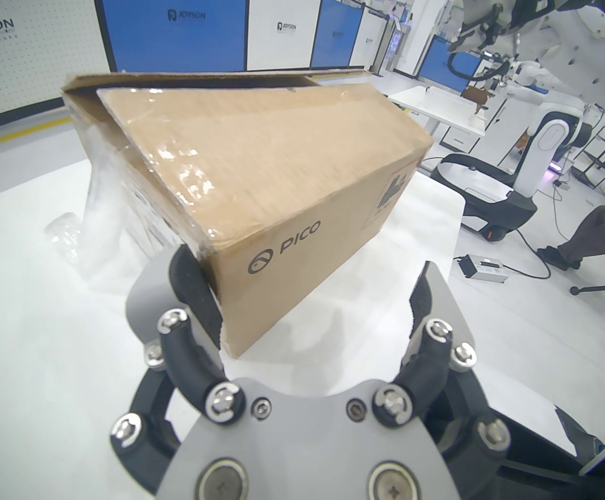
Which is farther out, point <165, 333> or point <376, 38>?
a: point <376, 38>
b: point <165, 333>
=> a
dist point <515, 210> to point <123, 45>?
a: 1.01 meters
b: 3.09 meters
c: 1.77 meters
=> b
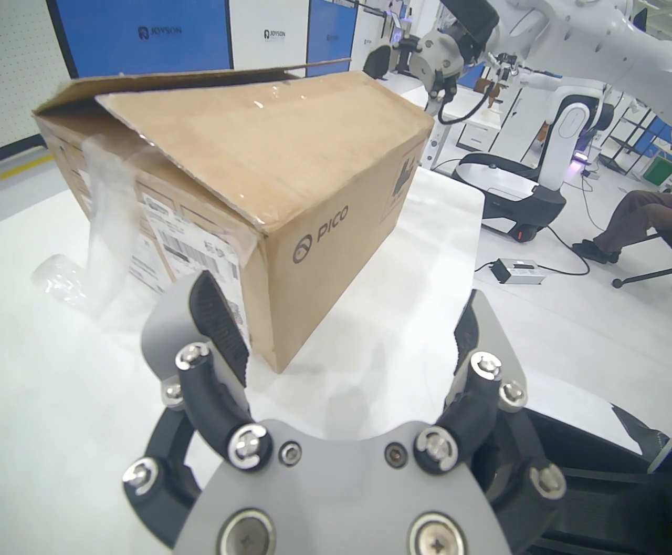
Which is farther out, point <273, 24> or point <480, 376>?
a: point <480, 376>
b: point <273, 24>
=> b
dist point <543, 276> to point <169, 42>?
a: 3.16 meters
b: 6.29 meters
=> a
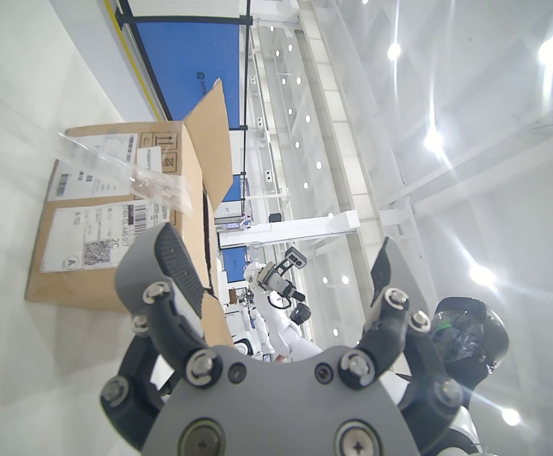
Which is farther out, point <233, 205> or point <198, 62>?
a: point <198, 62>
b: point <233, 205>
=> b
dist point <163, 52> to point <71, 311>?
a: 4.96 meters
b: 1.40 meters
c: 2.63 meters
=> c
